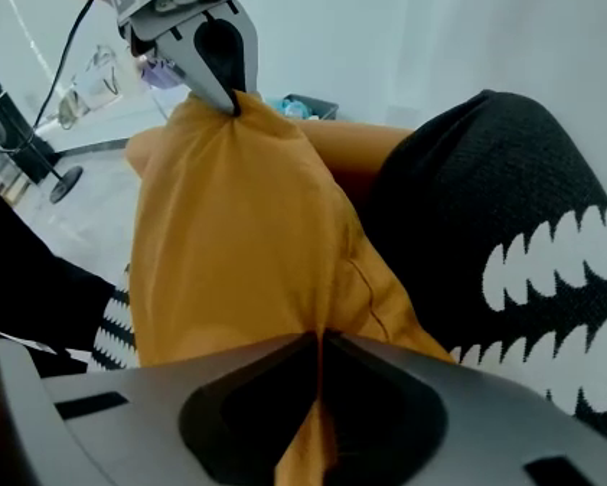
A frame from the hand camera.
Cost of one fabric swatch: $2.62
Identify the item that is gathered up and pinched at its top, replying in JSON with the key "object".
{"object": "orange cloth"}
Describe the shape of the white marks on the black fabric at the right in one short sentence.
The white marks are jagged, with pointed edges like teeth.
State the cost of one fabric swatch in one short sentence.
One fabric swatch costs $2.62.
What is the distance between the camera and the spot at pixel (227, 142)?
169 millimetres
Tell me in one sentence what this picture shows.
Two gray and black grippers hold a piece of orange fabric, with black fabric bearing white jagged patterns beside it and a cluttered pale room behind.
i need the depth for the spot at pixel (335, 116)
817 millimetres
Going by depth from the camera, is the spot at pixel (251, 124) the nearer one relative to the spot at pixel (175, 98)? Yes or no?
Yes
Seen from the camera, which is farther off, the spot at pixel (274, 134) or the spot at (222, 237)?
The spot at pixel (274, 134)
